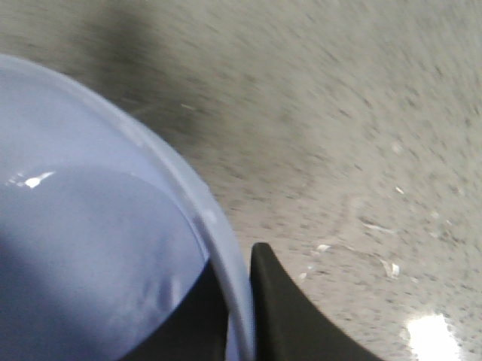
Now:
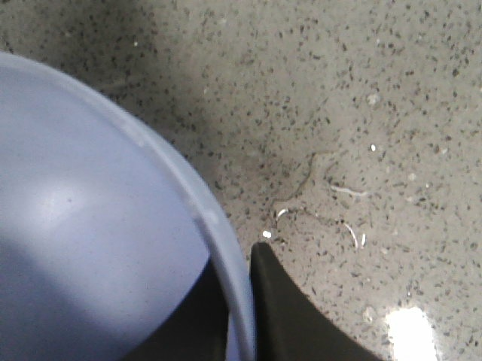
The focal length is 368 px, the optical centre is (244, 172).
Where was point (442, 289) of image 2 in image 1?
[466, 312]
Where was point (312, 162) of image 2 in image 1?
[347, 203]
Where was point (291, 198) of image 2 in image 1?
[329, 235]
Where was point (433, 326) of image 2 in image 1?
[459, 344]
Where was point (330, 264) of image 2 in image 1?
[367, 292]
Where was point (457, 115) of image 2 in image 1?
[471, 159]
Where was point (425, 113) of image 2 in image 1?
[443, 159]
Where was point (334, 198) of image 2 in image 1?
[368, 234]
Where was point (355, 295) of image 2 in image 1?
[391, 319]
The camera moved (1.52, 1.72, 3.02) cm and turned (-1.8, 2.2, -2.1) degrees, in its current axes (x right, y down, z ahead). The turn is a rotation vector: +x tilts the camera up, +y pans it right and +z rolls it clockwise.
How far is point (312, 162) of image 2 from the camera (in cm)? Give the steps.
In image 1: (347, 203)
Lens distortion: small
Without the rotation = (347, 203) rotated by (1.8, -2.2, 2.1) degrees = (331, 195)
Parallax in y = 195 - 162 = 33 px
Pixels from centre = 195 - 172 = 23 px
Depth = (focal length · move down - pixels from centre · move ahead) / parallax = (368 · 1.72 - 23 · 3.02) / 33 = (632.96 - 69.46) / 33 = 563.5 / 33 = 17.1 cm
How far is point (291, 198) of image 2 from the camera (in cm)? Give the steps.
In image 1: (329, 235)
Lens distortion: small
Without the rotation = (329, 235) rotated by (1.8, -2.2, 2.1) degrees = (312, 225)
Parallax in y = 225 - 198 = 27 px
Pixels from centre = 225 - 172 = 53 px
Depth = (focal length · move down - pixels from centre · move ahead) / parallax = (368 · 1.72 - 53 · 3.02) / 27 = (632.96 - 160.06) / 27 = 472.9 / 27 = 17.5 cm
